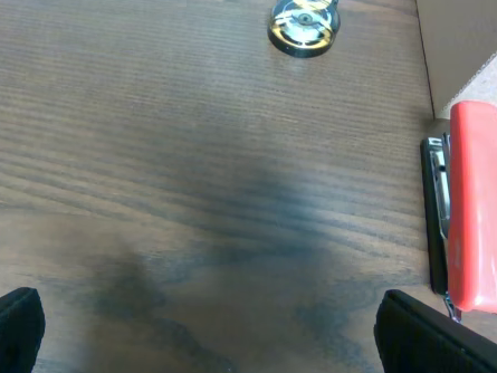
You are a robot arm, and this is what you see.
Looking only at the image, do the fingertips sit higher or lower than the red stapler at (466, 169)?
The fingertips are lower in the image.

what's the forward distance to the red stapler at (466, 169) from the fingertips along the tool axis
Estimated 3 inches.

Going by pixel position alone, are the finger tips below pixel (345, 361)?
No.

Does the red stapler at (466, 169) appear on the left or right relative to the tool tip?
Right, no doubt.

